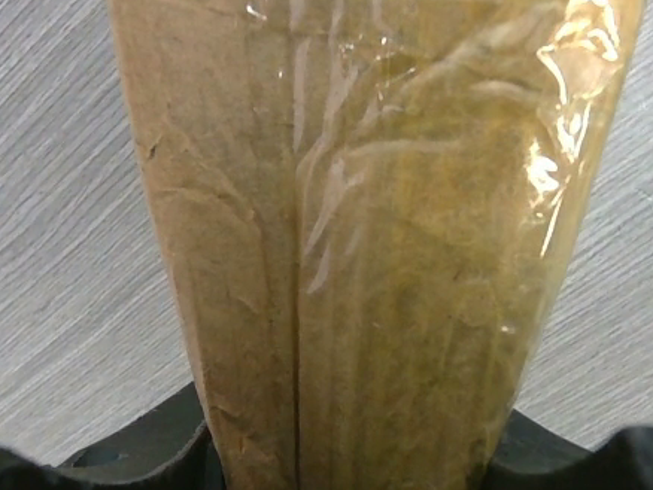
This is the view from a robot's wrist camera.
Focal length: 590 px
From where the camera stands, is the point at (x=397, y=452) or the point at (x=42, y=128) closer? the point at (x=397, y=452)
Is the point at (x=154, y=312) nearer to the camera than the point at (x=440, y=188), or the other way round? the point at (x=440, y=188)
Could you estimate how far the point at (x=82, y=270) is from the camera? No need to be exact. 0.27 metres
